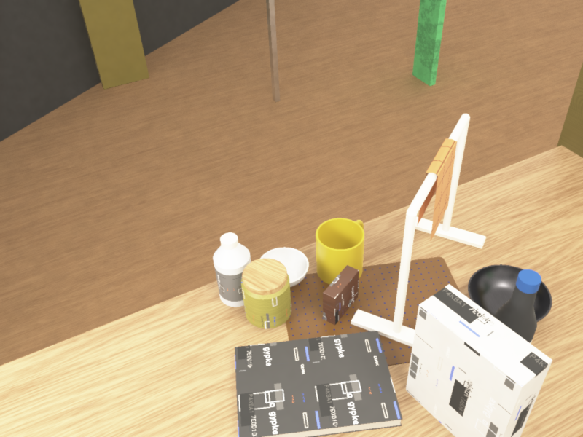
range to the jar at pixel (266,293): 97 centimetres
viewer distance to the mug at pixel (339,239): 115 centimetres
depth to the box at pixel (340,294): 100 centimetres
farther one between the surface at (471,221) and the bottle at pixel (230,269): The surface at (471,221)
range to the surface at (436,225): 98 centimetres
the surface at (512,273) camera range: 108 centimetres
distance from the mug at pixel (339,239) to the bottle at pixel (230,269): 25 centimetres
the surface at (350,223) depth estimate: 111 centimetres
